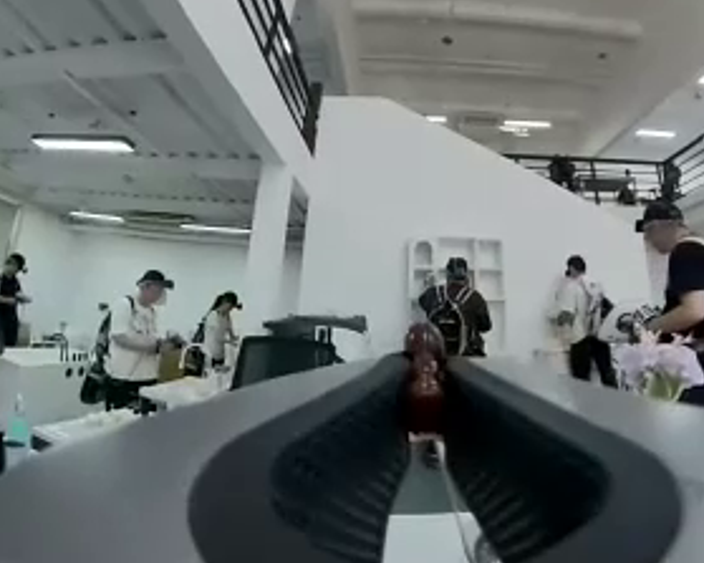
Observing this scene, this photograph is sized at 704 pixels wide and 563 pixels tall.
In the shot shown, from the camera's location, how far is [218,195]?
566.3 cm

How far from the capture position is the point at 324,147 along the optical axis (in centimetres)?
445.8

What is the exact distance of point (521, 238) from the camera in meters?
4.08

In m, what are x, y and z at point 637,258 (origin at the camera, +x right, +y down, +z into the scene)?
(3.506, -0.097, 4.010)

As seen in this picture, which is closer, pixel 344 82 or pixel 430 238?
pixel 430 238

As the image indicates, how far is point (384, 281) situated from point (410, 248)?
1.477ft

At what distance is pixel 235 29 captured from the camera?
7.003ft

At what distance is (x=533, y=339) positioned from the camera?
3.95 metres

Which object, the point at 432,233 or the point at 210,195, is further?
the point at 210,195

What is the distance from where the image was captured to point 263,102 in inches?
109.97

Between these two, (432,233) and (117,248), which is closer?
(432,233)

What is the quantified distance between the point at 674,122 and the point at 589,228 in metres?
6.34

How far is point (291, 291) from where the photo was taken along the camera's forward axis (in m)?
6.43

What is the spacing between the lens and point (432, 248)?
13.491ft

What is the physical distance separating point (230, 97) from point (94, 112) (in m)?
1.88

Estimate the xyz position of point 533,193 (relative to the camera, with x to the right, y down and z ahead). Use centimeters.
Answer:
(216.6, -98.7, 414.9)

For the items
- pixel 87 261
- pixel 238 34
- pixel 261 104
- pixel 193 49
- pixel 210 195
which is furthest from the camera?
pixel 87 261

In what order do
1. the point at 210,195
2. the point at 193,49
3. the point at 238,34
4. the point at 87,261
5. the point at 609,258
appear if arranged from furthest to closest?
the point at 87,261 → the point at 210,195 → the point at 609,258 → the point at 238,34 → the point at 193,49

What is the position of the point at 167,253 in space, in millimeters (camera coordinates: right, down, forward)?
(-3368, -388, 6930)

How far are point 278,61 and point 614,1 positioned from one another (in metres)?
6.27

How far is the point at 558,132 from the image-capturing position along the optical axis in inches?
340.38

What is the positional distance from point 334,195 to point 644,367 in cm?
402.1

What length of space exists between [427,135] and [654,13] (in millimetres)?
5698
